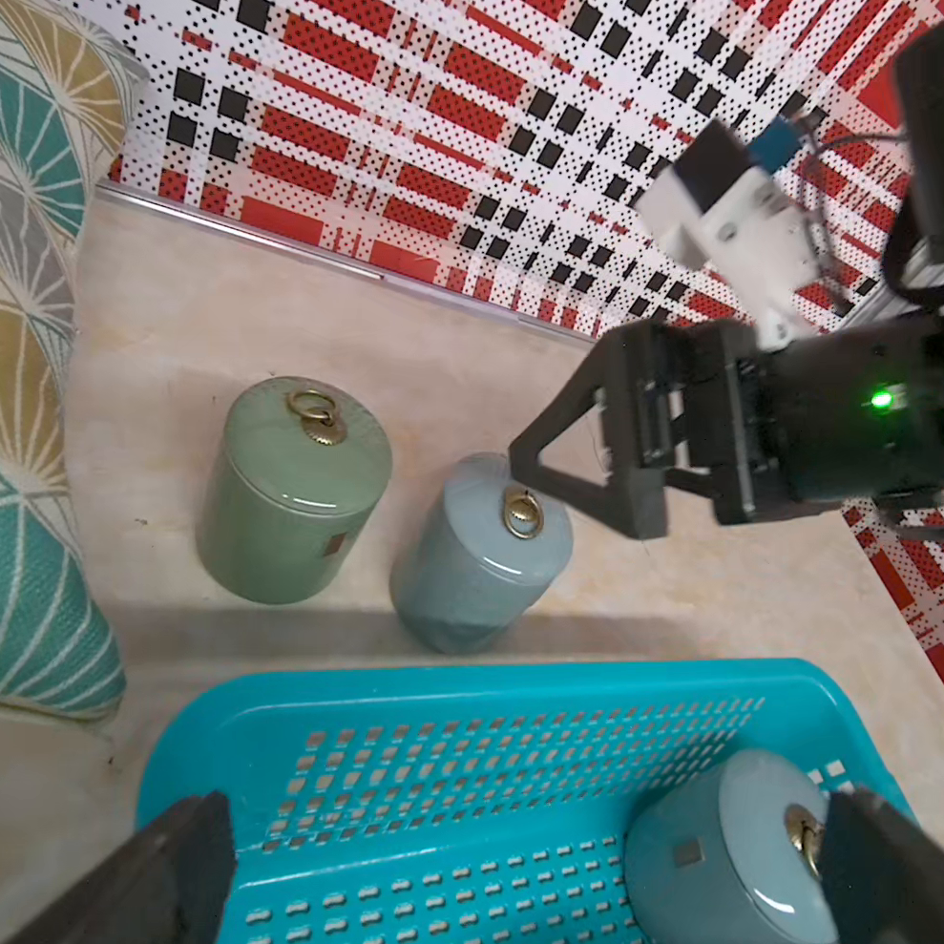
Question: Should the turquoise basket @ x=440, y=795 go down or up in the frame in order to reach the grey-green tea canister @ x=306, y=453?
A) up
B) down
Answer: A

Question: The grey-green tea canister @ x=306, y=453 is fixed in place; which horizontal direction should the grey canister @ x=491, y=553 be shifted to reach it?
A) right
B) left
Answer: B

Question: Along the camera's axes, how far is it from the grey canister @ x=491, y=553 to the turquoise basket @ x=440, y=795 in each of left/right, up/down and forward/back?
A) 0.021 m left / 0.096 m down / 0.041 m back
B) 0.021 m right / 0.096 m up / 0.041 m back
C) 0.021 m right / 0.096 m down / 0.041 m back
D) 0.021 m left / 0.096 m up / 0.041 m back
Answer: A

